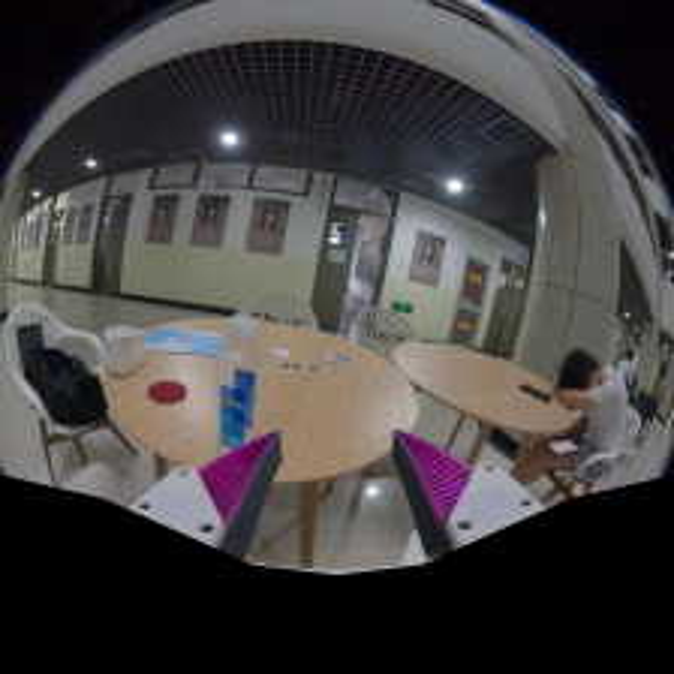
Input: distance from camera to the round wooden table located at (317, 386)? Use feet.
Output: Roughly 2.1 ft.
